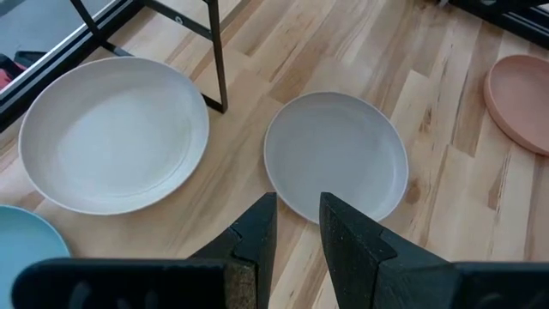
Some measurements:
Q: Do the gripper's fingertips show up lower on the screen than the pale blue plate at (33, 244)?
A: No.
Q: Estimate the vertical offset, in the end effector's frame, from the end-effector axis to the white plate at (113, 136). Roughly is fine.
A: It's 4 cm down.
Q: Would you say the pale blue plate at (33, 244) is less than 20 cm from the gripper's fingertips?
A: no
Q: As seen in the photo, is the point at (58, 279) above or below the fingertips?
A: The point at (58, 279) appears below the fingertips in the photo.
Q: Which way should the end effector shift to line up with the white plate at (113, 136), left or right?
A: I'd say left.
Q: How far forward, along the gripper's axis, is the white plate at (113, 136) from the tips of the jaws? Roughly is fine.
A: About 23 cm.
